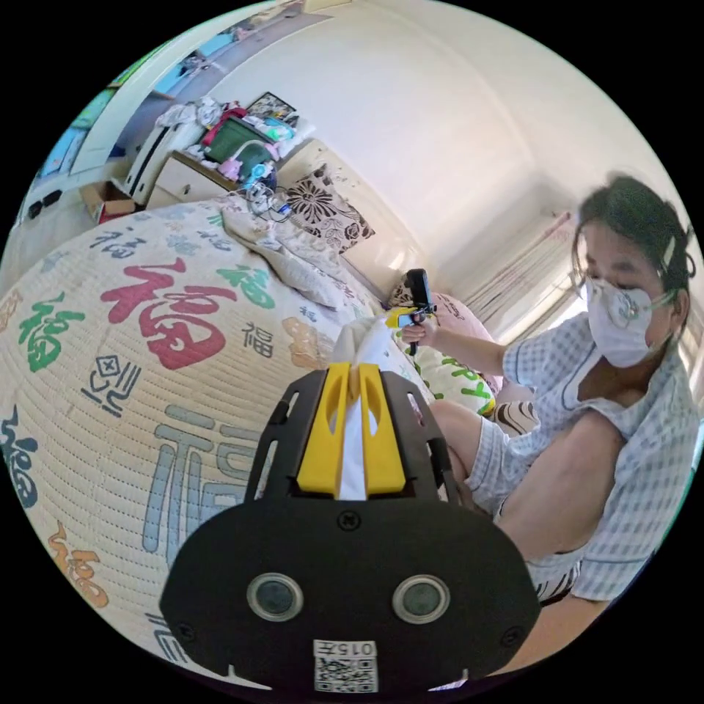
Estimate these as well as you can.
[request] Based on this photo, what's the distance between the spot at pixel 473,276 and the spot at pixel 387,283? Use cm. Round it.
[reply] 97cm
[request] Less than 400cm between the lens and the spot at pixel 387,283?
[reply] Yes
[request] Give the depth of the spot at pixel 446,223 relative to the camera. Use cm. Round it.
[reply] 161cm
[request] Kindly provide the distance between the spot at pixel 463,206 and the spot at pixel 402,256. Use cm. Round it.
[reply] 84cm
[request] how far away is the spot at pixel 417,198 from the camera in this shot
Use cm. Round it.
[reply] 143cm
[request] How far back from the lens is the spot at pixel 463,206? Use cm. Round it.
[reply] 150cm
